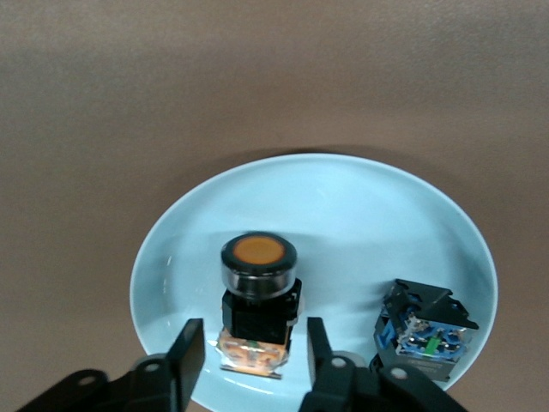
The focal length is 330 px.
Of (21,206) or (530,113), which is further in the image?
(21,206)

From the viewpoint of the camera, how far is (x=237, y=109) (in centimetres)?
14.1

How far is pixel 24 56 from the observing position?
0.135 meters

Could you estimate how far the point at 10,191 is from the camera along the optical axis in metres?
0.163

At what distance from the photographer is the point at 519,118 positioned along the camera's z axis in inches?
5.44

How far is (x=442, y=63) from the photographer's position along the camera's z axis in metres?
0.130

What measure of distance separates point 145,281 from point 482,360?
0.665 feet

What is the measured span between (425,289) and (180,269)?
0.128m

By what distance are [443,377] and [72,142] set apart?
213mm

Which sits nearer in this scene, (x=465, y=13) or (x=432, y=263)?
(x=465, y=13)

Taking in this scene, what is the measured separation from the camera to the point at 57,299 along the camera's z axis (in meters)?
0.192

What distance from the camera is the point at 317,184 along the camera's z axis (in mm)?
152

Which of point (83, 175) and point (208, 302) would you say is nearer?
point (83, 175)

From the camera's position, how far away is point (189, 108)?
142 mm

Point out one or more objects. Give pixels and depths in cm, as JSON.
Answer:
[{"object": "pale blue plate", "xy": [344, 207], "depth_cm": 15.7}]

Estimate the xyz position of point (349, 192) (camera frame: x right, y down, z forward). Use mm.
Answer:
(33, -8, 153)

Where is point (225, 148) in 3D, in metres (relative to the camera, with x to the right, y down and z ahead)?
(-0.023, -0.028, 0.149)

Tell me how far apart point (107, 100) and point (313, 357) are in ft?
0.447
